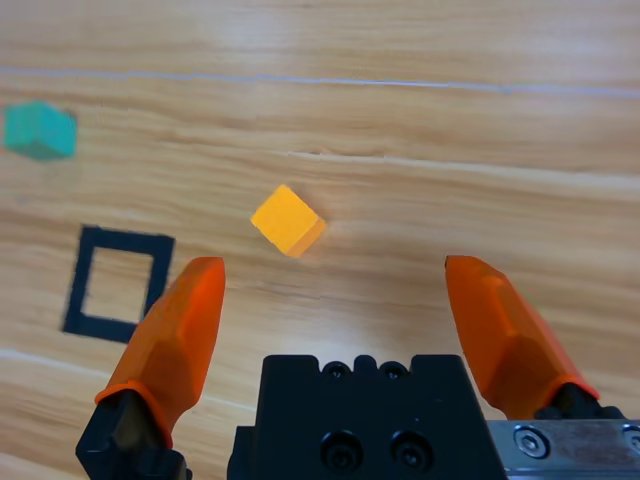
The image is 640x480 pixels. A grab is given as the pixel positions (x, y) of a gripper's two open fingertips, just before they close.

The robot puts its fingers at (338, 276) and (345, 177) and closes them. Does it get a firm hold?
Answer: No

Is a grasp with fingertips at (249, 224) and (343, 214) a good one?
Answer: Yes

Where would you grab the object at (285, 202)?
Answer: [[276, 272], [314, 182]]

